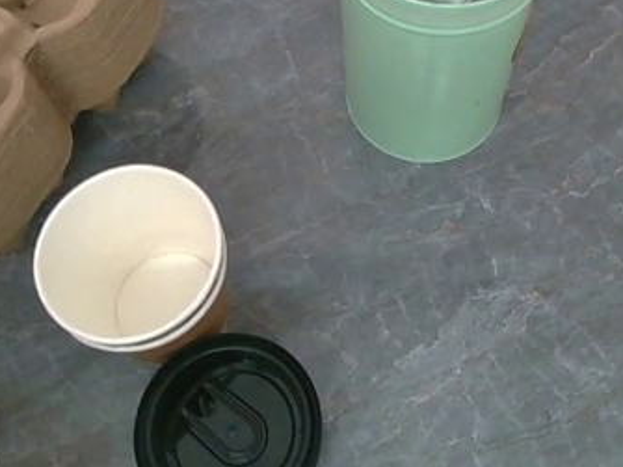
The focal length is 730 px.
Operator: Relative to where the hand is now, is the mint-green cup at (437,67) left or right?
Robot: right
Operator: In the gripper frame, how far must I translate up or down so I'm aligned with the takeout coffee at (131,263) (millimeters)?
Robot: 161 mm down
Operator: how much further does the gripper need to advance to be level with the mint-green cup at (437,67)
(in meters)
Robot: 0.299 m
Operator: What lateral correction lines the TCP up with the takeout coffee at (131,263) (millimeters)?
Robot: 128 mm to the left
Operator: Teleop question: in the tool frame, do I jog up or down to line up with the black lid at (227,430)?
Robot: down
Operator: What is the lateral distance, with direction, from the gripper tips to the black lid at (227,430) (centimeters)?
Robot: 6.3 cm to the left
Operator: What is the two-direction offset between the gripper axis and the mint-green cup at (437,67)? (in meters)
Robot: 0.044 m to the right, 0.050 m down
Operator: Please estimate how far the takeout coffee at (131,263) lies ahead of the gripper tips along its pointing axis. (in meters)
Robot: 0.280 m
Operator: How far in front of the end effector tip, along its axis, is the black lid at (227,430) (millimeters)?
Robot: 199 mm
